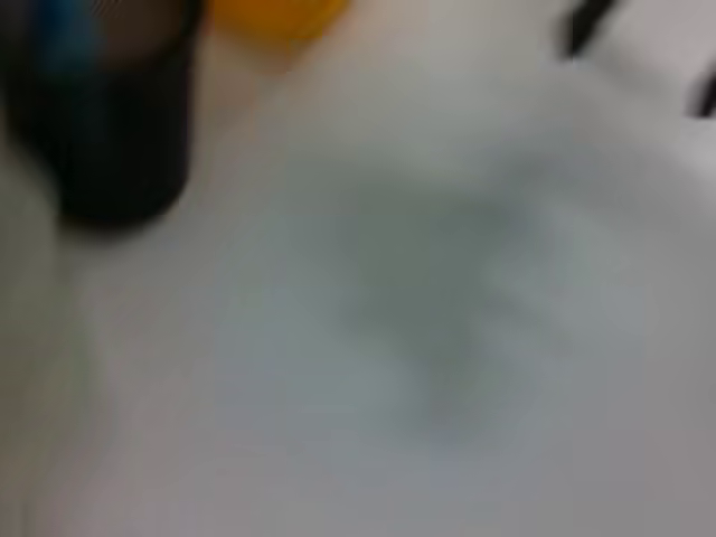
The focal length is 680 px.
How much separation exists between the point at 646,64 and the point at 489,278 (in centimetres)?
20.7

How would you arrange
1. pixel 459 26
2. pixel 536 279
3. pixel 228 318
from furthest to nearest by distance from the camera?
1. pixel 459 26
2. pixel 536 279
3. pixel 228 318

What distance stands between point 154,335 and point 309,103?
0.148m

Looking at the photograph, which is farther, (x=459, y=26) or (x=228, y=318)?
(x=459, y=26)

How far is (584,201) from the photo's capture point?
384 millimetres

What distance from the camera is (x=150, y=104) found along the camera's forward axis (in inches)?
10.09

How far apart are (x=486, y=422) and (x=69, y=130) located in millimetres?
215

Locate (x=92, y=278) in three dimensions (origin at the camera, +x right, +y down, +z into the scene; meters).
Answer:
(-0.111, 0.003, 0.295)

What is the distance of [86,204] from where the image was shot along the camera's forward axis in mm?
288

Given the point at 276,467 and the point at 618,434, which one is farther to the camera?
the point at 618,434

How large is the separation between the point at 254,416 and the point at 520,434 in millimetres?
123

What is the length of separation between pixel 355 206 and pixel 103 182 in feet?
0.400

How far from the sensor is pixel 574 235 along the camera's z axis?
1.221ft

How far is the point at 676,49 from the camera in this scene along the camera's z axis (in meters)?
0.459

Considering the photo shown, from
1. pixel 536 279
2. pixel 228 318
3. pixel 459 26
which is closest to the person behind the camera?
pixel 228 318

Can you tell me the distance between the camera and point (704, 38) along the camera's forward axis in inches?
18.59

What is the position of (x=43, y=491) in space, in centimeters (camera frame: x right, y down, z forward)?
(-11.6, 8.3, 25.9)

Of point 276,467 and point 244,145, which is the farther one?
point 244,145

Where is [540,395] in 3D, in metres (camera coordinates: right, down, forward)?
(0.091, 0.060, 0.328)

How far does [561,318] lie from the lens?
13.74 inches

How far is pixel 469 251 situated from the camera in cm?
35.1

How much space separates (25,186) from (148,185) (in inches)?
1.85

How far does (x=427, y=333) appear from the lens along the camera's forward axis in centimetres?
32.6
